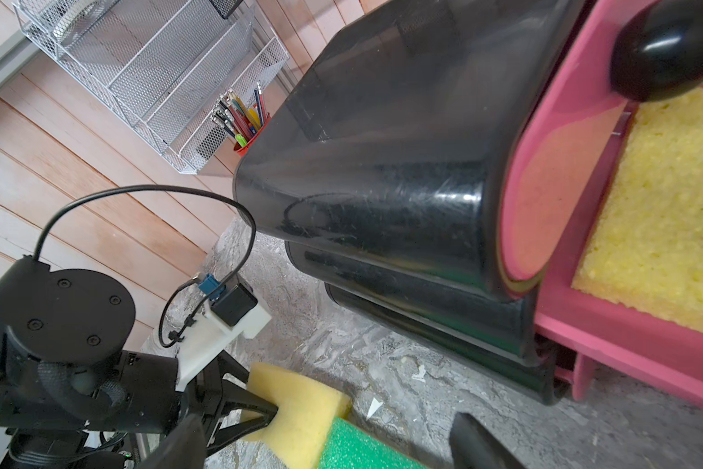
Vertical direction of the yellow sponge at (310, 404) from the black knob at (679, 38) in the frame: down
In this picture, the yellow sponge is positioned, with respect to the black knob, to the left.
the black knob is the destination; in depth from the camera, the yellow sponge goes closer
